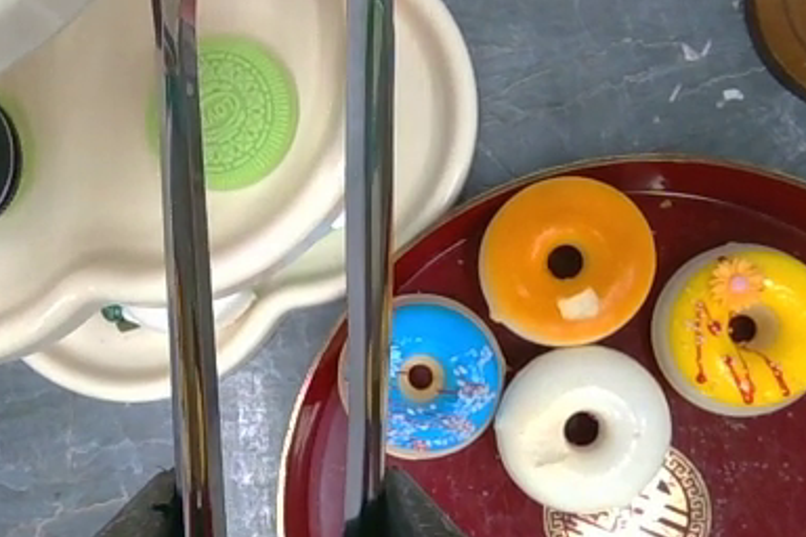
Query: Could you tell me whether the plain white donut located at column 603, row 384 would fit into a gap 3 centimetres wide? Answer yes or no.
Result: No.
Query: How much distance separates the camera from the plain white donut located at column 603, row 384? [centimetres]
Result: 33.1
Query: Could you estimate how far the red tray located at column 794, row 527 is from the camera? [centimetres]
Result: 34.8
